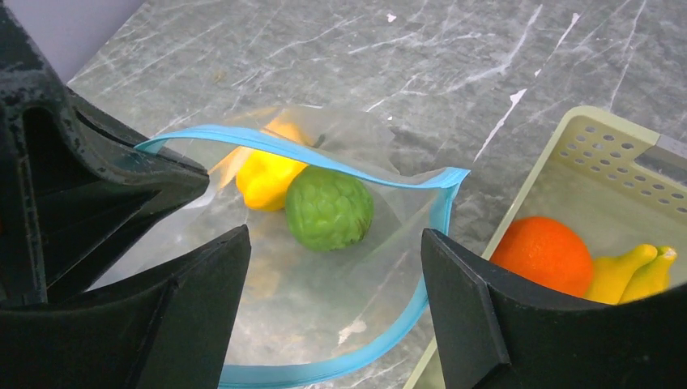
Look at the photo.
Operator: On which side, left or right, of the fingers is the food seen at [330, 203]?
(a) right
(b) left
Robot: b
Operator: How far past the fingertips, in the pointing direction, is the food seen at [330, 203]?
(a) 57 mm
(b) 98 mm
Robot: b
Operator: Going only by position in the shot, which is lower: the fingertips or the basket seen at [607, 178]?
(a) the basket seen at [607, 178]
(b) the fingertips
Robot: b
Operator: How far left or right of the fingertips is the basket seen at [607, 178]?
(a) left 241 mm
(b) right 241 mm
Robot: b
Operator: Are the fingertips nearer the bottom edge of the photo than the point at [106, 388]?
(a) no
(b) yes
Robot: a
